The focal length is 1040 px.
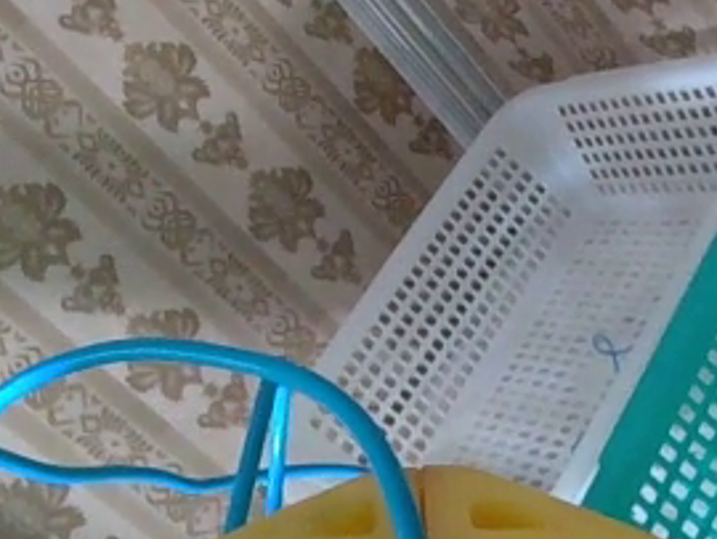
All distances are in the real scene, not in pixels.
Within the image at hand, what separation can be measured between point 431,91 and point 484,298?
204mm

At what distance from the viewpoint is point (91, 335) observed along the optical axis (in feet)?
2.431

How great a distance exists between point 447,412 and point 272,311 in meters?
0.161

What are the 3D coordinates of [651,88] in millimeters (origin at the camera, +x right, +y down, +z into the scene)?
(195, -120, 672)

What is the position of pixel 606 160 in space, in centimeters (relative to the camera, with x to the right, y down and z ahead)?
(18.3, -8.0, 75.5)

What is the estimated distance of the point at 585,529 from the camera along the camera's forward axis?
0.080 metres

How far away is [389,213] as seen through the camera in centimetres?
86.6

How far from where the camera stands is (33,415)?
723mm

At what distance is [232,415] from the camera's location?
80.1 centimetres

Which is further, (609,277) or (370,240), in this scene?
(370,240)

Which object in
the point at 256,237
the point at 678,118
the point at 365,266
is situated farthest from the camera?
the point at 365,266

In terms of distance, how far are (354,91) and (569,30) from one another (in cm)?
18.5

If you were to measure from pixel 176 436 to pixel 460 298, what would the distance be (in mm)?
228

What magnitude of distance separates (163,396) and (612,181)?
14.30 inches

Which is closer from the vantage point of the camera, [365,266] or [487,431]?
[487,431]

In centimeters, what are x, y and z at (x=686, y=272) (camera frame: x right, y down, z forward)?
(16.5, 0.1, 52.0)

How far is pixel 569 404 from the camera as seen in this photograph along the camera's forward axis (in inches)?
26.36

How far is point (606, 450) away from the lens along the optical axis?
47.7 cm

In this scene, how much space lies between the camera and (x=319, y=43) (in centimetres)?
82.3

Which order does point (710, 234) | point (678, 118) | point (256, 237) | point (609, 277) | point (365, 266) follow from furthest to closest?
point (365, 266) → point (256, 237) → point (609, 277) → point (678, 118) → point (710, 234)

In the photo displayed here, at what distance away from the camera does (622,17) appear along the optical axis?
0.710 meters

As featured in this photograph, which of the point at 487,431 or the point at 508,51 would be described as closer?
the point at 487,431

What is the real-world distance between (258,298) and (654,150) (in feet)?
1.034
